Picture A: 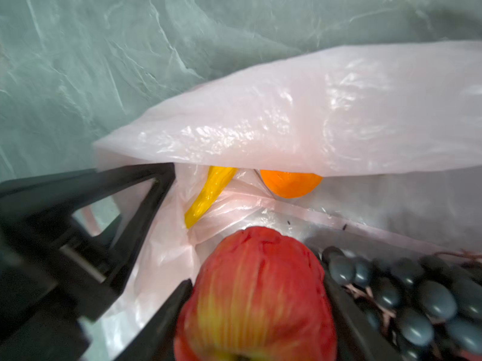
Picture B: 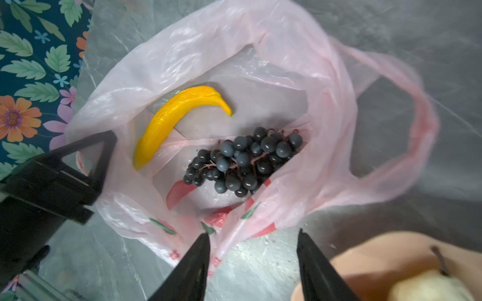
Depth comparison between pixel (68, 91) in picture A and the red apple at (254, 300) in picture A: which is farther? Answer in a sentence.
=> Between pixel (68, 91) in picture A and the red apple at (254, 300) in picture A, the more distant from the lens is pixel (68, 91) in picture A.
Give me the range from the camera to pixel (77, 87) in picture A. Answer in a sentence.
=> The z-distance from the camera to pixel (77, 87) in picture A is 9.1 in.
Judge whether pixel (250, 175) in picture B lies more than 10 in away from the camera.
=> no
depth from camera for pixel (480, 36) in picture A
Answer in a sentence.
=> The camera sees pixel (480, 36) in picture A at a depth of 6.0 in.
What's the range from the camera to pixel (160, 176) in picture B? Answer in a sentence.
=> From where the picture was taken, pixel (160, 176) in picture B is about 12.1 in away.
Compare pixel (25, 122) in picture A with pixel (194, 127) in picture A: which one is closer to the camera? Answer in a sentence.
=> Looking at pixel (25, 122) in picture A and pixel (194, 127) in picture A, what sits nearer the lens is pixel (194, 127) in picture A.
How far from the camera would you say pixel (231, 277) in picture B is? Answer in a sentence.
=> The distance between the lens and pixel (231, 277) in picture B is 9.6 in.
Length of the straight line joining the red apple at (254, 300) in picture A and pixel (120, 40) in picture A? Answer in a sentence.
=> A string stretched from the red apple at (254, 300) in picture A to pixel (120, 40) in picture A would measure 10.7 in.
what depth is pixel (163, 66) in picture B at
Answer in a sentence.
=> The camera is separated from pixel (163, 66) in picture B by 9.3 in.
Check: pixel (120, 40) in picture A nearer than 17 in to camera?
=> yes
